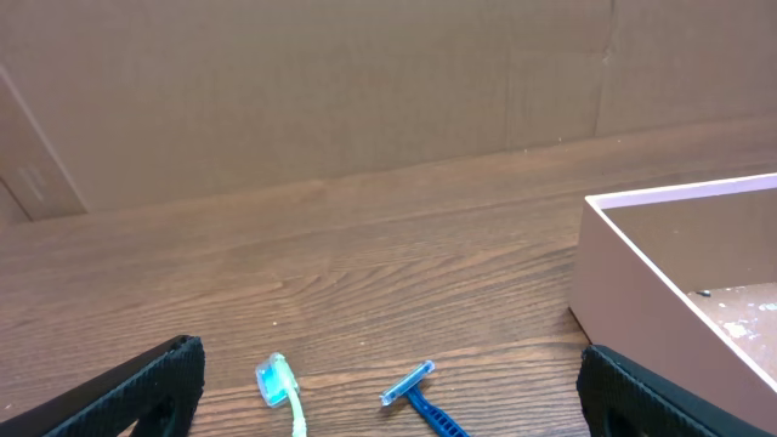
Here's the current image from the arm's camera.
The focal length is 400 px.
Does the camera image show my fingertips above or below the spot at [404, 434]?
above
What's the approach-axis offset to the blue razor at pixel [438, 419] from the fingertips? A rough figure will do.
approximately 10 cm
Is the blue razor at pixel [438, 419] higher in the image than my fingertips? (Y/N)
N
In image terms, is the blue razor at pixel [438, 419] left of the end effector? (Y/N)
N
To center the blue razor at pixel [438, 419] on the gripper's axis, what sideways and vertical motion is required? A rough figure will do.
right by 3 cm, down by 15 cm
